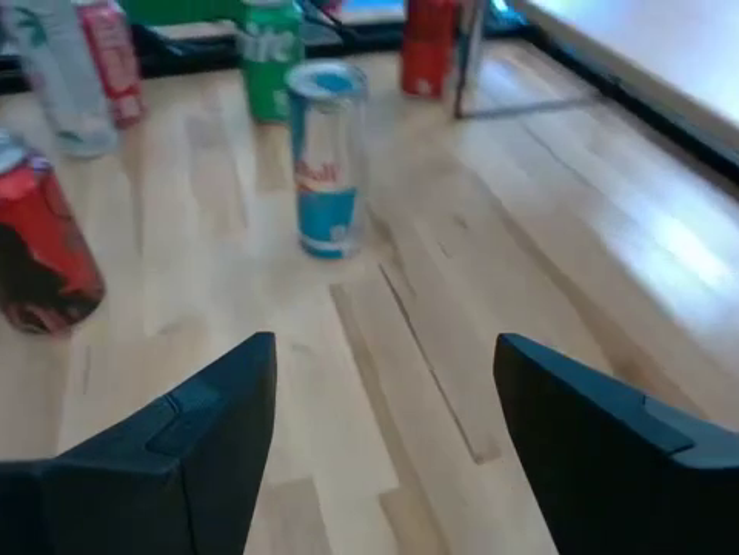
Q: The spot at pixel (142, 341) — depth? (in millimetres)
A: Looks like 330 mm.
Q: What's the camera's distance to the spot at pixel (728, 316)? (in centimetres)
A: About 36.3 cm.
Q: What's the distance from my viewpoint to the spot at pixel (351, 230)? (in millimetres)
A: Close to 378 mm.
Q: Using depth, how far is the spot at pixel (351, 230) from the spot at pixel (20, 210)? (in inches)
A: They're about 8.2 in apart.
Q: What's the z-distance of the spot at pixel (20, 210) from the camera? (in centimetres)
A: 26.4 cm.
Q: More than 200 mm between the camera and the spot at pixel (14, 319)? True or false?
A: true
